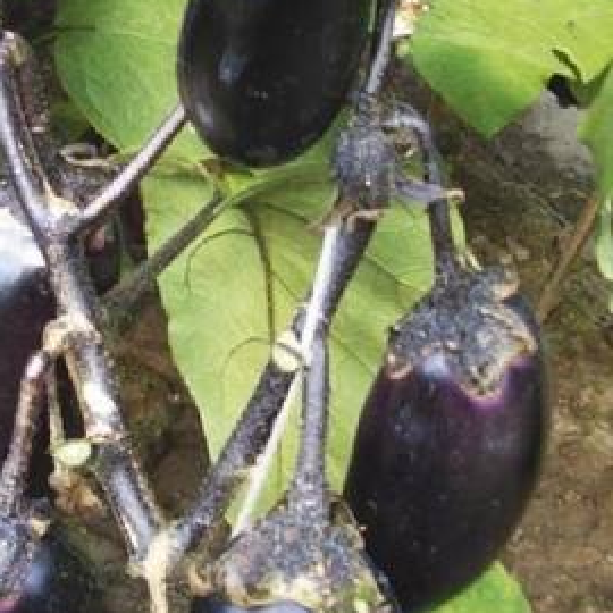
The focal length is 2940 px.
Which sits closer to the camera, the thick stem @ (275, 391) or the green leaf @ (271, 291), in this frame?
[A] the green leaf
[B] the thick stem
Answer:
[B] the thick stem
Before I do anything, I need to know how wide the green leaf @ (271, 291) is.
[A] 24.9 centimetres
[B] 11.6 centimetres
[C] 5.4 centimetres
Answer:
[B] 11.6 centimetres
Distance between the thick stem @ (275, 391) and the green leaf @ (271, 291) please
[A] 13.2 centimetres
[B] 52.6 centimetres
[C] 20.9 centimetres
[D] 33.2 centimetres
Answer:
[D] 33.2 centimetres
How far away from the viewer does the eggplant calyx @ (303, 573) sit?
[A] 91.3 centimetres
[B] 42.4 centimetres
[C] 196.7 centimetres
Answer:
[A] 91.3 centimetres
